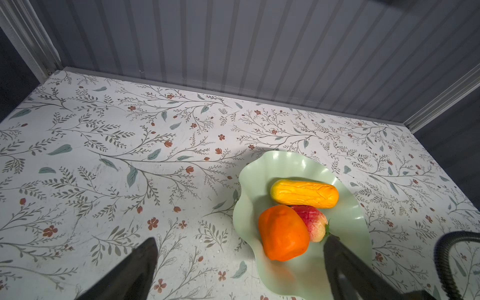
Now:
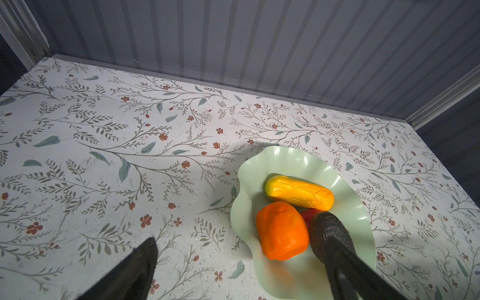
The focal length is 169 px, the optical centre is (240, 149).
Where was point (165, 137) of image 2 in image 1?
[170, 144]
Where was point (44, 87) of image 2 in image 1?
[57, 99]
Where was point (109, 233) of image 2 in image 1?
[119, 235]
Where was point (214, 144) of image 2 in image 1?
[217, 150]
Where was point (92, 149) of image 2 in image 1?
[102, 156]
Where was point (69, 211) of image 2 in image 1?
[81, 215]
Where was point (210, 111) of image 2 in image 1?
[212, 118]
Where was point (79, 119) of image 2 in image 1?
[89, 128]
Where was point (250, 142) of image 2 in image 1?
[250, 147]
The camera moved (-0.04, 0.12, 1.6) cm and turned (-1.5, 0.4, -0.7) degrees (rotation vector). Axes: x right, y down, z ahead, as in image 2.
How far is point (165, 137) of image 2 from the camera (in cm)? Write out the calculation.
Same point in image 1: (170, 144)
Lens distortion: small
Corrected for the turn = (170, 144) rotated by (1.5, -0.4, 0.7) degrees = (169, 139)
Shift in x = 169 − 165 = 4 px, too small to triangulate
Depth ≈ 33.6 cm
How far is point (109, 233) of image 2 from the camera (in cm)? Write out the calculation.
Same point in image 1: (119, 235)
Lens distortion: small, but non-square pixels can throw off triangulation
Depth ≈ 23.1 cm
